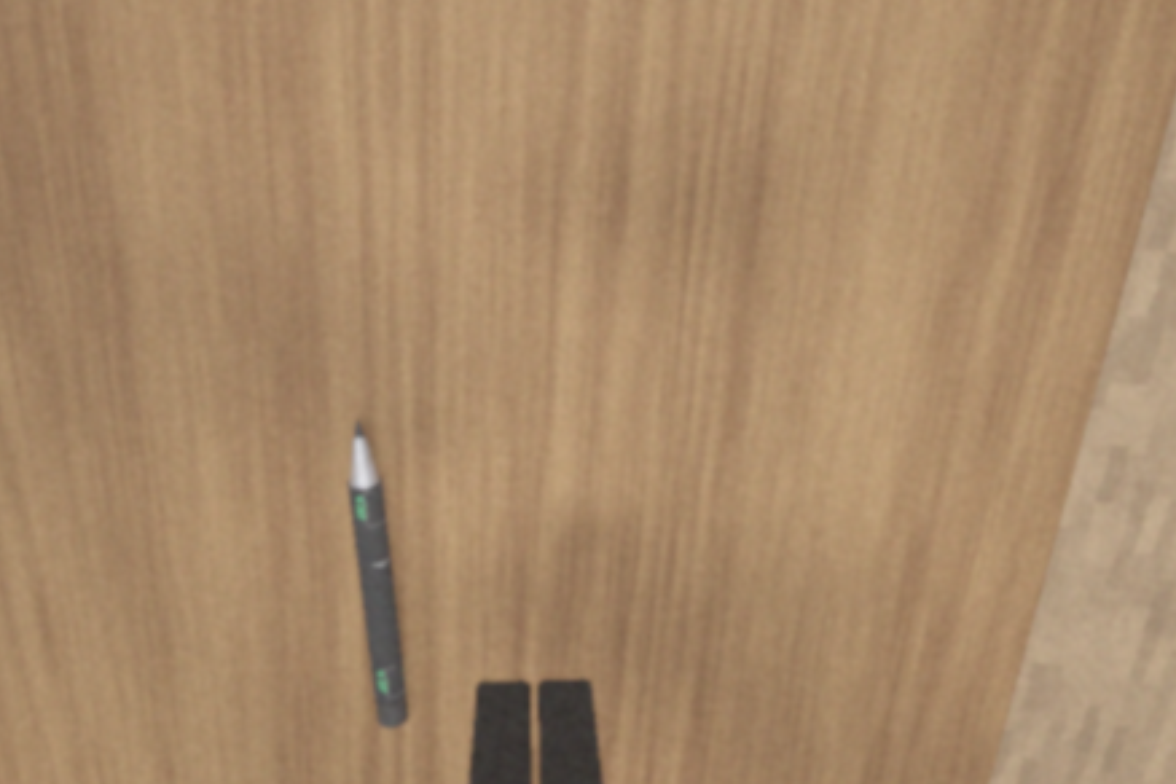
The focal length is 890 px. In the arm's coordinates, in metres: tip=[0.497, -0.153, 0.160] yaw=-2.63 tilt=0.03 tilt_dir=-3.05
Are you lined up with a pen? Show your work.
Pen: pixel (377, 583)
Where the gripper would land: (522, 477)
Offset right in the picture ≈ -0.039 m
Offset up in the picture ≈ -0.026 m
Picture right, in the arm's axes = (cos(yaw), sin(yaw)) = (cos(-2.63), sin(-2.63)) = (-0.872, -0.490)
Picture up, in the arm's axes = (-sin(yaw), cos(yaw)) = (0.490, -0.872)
Move = offset right · picture right + offset up · picture up = -0.039 · (-0.872, -0.490) + (-0.026) · (0.490, -0.872) = (0.021, 0.042) m
Target = tip + move = (0.497, -0.153) + (0.021, 0.042) = (0.518, -0.111) m
Distance to move = √(0.021² + 0.042²) = 0.047 m
Lined up (within 0.02 m)? 0.047 ≥ 0.02, so no
